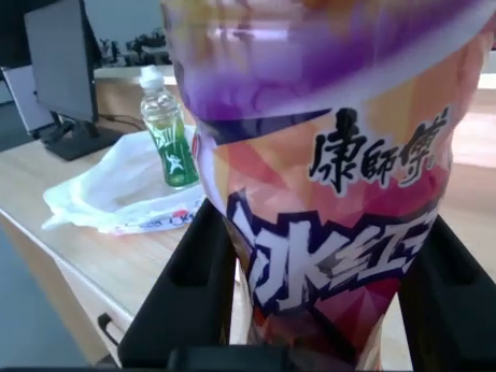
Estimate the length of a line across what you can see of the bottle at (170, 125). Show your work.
Actual span ~ 5.6 cm
Opposite edges: (151, 132), (183, 121)
Span in the image = sqrt((183 - 151)**2 + (132 - 121)**2) = 34 px
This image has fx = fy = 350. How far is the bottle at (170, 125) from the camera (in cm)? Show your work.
Distance from the camera = focal length * actual span / span in the image = 350 * 5.6 / 34 = 57.6 cm
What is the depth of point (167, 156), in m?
0.619
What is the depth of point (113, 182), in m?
0.623
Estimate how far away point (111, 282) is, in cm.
43.0
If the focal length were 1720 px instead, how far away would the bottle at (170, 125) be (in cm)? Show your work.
Distance from the camera = focal length * actual span / span in the image = 1720 * 5.6 / 34 = 283.3 cm
